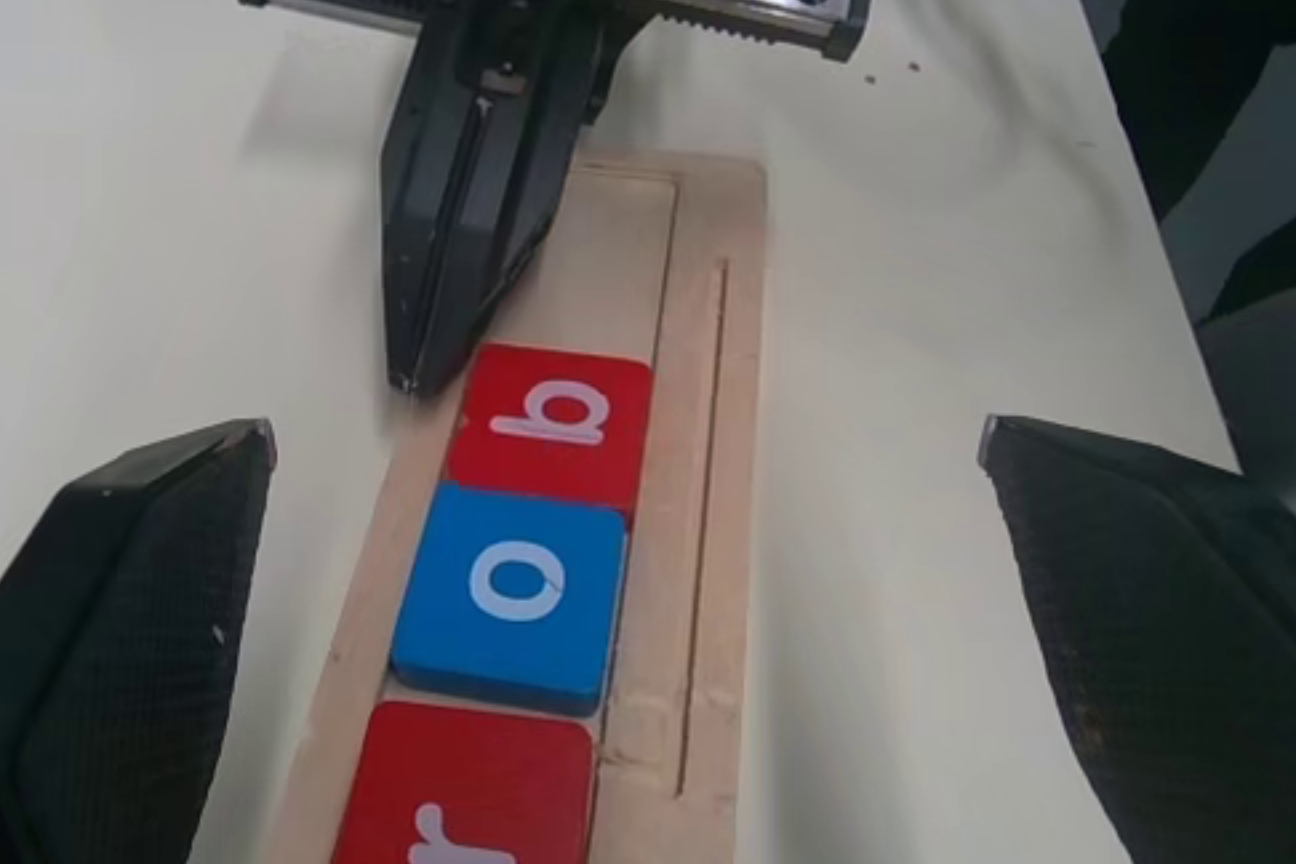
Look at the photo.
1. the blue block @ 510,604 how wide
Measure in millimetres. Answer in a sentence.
The real width of the blue block @ 510,604 is roughly 30 millimetres.
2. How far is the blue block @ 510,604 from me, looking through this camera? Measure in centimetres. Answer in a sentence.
Along the camera's viewing axis, the blue block @ 510,604 is 15.2 centimetres out.
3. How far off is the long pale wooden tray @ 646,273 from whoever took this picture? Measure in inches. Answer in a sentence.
Relative to the camera, the long pale wooden tray @ 646,273 sits at a depth of 8.2 inches.
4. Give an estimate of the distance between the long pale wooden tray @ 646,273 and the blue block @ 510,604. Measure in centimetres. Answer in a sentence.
Measured point to point, the long pale wooden tray @ 646,273 and the blue block @ 510,604 are 8.0 centimetres apart.
